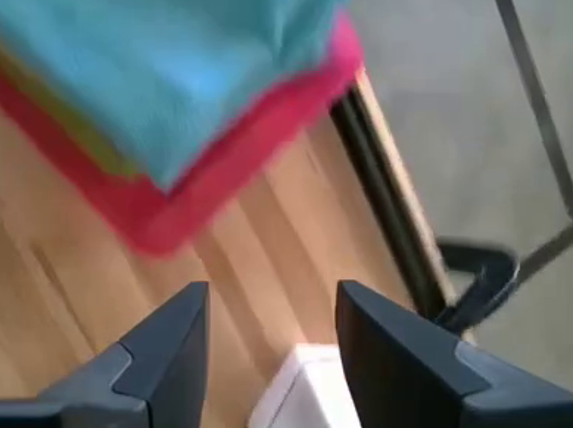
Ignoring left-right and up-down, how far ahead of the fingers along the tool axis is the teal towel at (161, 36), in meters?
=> It's 0.156m.
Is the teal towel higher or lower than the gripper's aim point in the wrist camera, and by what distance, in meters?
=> I'd say 0.058m up.
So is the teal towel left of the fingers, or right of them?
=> Left, I think.
